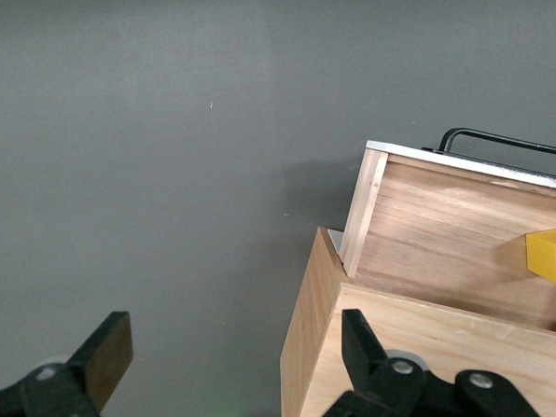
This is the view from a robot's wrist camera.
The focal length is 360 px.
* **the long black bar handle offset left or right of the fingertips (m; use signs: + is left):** -0.25
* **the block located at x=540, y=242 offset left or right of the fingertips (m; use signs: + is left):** -0.34
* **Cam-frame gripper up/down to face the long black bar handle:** up
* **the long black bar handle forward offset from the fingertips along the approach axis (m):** 0.25
